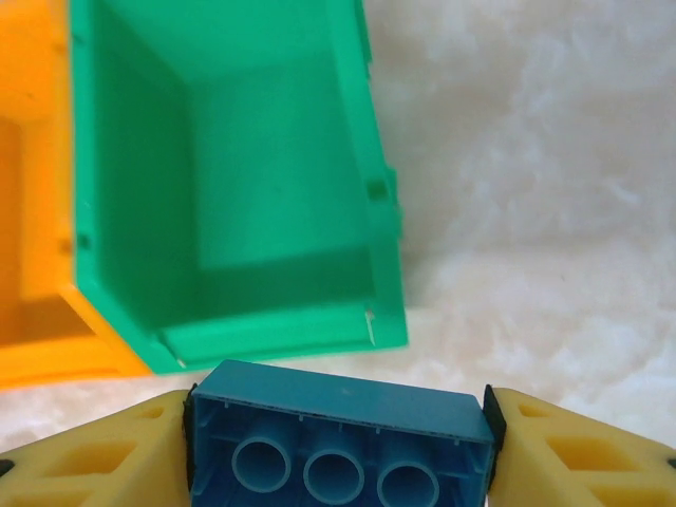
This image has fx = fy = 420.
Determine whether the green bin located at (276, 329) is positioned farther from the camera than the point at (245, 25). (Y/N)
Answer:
N
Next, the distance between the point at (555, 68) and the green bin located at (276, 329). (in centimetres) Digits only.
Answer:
19.1
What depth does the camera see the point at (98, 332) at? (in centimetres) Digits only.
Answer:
17.7
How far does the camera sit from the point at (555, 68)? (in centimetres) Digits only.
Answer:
21.2
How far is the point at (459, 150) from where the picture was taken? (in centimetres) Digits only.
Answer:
21.5
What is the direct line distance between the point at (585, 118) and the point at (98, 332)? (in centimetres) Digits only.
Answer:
25.0
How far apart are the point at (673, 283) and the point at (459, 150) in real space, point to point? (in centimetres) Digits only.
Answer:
11.6
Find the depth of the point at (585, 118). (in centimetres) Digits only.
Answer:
20.5
